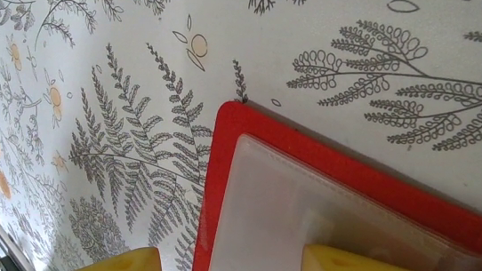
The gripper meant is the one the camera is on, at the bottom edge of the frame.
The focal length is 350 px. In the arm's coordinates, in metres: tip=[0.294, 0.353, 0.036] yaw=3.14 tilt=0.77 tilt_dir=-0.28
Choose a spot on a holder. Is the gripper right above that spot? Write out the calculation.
Holder: at (269, 211)
Where the gripper would land: (272, 235)
Error right in the image ≈ -0.001 m
Error up in the image ≈ 0.008 m
Image right, in the arm's axes = (cos(yaw), sin(yaw)) = (cos(3.14), sin(3.14)) = (-1.000, 0.002)
Image up, in the arm's axes = (-sin(yaw), cos(yaw)) = (-0.002, -1.000)
Move = error right * image right + error up * image up = -0.001 * (-1.000, 0.002) + 0.008 * (-0.002, -1.000) = (0.001, -0.008) m
New position = tip + move = (0.294, 0.353) + (0.001, -0.008) = (0.295, 0.345) m
Length of the move = sqrt(0.001^2 + (-0.008)^2) = 0.008 m
Lined up (within 0.02 m)? 0.008 < 0.02, so yes
